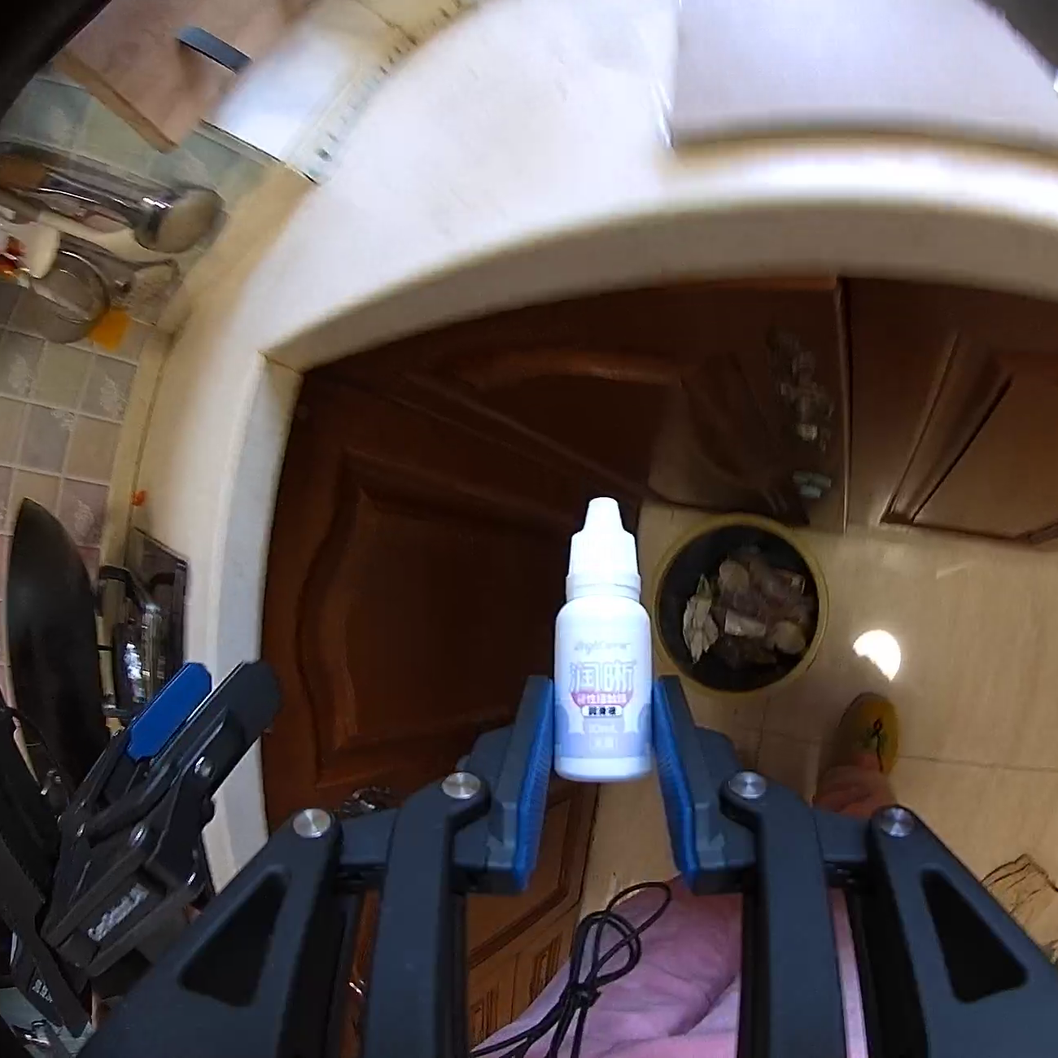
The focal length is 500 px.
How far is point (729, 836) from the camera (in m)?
0.069
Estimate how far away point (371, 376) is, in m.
0.351
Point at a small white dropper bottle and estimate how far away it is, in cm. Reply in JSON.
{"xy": [602, 650], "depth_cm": 11.7}
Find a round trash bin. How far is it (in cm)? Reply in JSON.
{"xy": [738, 606], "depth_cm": 73.4}
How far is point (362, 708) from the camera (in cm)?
40.8
